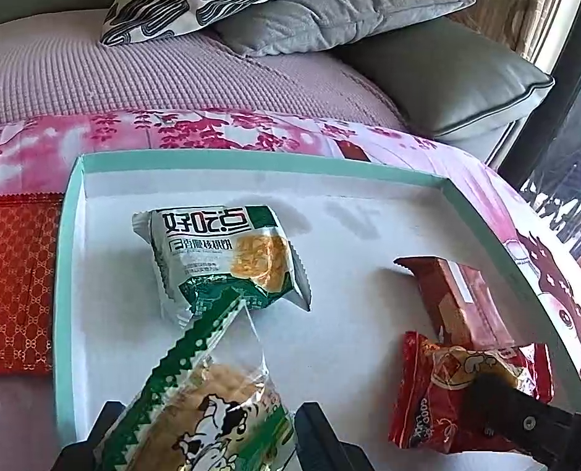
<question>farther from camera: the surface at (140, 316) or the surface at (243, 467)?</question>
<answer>The surface at (140, 316)</answer>
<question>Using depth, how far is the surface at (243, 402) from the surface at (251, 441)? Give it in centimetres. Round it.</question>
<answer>1 cm</answer>
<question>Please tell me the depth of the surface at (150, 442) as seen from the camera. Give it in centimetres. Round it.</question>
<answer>7 cm</answer>
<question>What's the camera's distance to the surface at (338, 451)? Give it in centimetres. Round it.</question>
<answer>8 cm</answer>
